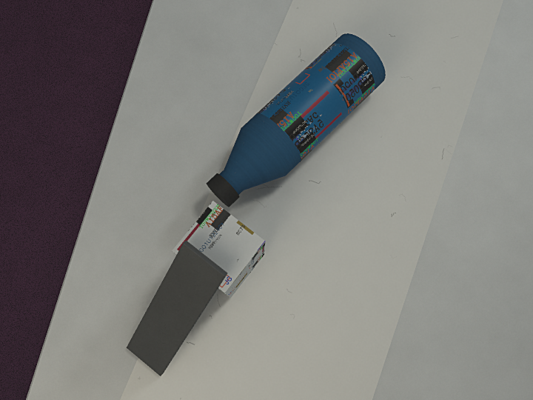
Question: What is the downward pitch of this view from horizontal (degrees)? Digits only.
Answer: 77

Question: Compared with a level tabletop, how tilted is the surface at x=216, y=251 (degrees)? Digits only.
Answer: 0

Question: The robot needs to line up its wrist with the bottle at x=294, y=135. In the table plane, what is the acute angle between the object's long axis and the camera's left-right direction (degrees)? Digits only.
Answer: 45

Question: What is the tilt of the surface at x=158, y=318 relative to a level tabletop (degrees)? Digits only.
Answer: 45

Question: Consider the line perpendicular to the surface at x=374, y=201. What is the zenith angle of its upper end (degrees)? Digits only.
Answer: 0

